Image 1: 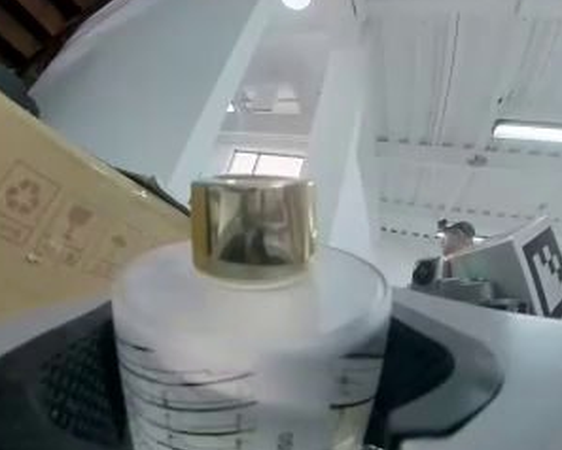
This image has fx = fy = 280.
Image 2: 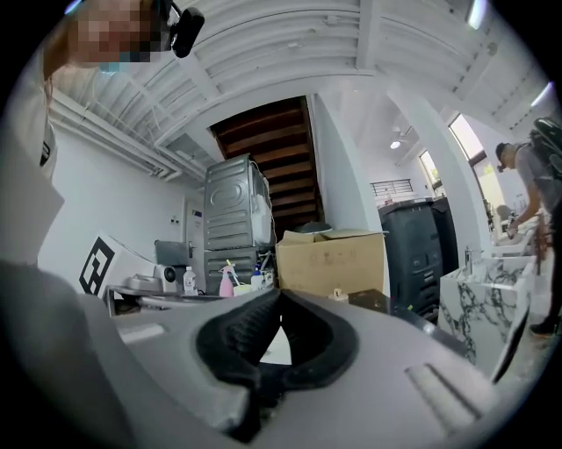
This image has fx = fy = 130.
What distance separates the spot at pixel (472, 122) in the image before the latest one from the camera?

It's about 245.3 centimetres away.

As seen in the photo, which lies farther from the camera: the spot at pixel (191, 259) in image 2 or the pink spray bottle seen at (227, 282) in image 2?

I'd go with the spot at pixel (191, 259) in image 2.

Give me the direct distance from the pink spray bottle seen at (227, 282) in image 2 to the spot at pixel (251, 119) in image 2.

That's roughly 182.5 centimetres.

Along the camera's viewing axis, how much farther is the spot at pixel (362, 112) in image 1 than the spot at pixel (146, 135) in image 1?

Looks like 93.7 centimetres.

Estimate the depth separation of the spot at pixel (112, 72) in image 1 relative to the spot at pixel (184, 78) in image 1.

The spot at pixel (112, 72) in image 1 is 20.3 centimetres farther back.

